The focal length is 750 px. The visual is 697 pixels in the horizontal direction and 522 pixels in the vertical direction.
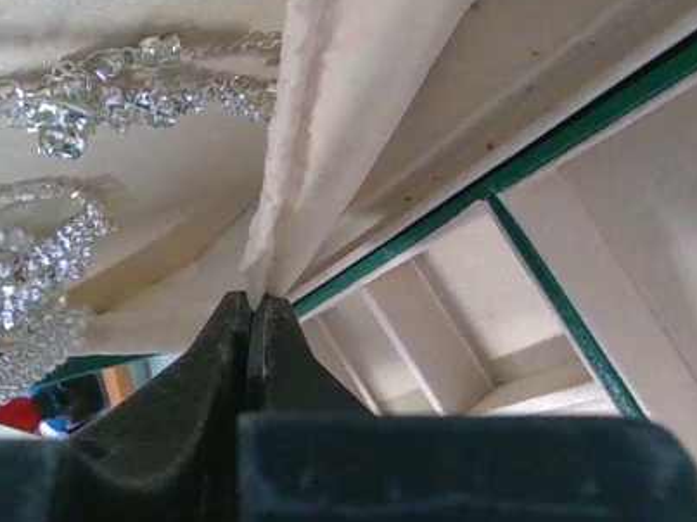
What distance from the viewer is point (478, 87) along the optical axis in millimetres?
134

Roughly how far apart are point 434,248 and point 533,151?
0.051 meters

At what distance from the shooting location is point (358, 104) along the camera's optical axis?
0.385 feet

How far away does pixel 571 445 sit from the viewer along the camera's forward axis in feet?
0.113

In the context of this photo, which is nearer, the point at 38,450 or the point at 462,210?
the point at 38,450

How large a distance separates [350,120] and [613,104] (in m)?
0.040

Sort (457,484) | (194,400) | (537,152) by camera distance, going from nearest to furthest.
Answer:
(457,484)
(194,400)
(537,152)

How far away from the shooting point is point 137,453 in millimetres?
74

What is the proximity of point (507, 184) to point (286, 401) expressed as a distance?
2.61 inches

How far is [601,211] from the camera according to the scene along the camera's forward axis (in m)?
0.140

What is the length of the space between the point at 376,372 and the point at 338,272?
0.160 feet

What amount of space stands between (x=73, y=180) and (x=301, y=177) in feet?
0.172

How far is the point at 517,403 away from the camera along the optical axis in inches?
6.99

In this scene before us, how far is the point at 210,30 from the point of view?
11.7 cm

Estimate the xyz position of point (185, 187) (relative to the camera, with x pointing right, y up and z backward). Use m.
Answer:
(-0.037, 0.017, -0.167)

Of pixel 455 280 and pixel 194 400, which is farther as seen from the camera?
pixel 455 280

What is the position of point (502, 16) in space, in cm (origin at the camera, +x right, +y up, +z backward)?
(2.6, 4.1, -12.6)

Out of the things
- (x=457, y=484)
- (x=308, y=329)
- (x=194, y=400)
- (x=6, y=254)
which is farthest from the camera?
(x=308, y=329)

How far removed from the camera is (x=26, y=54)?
0.346ft

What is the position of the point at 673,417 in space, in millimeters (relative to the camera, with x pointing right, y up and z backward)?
(57, -28, -139)

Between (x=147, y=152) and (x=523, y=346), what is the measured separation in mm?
93

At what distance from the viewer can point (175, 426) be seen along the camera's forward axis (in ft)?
0.270

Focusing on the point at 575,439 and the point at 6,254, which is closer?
the point at 575,439
